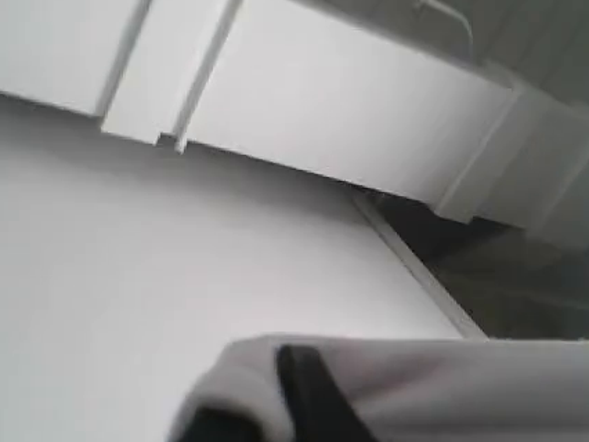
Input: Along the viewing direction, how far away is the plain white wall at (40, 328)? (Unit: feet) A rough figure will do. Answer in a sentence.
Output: The depth is 3 feet.
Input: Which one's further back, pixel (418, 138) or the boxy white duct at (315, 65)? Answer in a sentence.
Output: It's pixel (418, 138).
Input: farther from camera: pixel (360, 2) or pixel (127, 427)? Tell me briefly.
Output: Pixel (360, 2), I'd say.
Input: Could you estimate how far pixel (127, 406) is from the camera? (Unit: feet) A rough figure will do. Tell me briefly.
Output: Maybe 3 feet.
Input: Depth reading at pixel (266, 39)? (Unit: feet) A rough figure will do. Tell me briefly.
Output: Roughly 5 feet from the viewpoint.
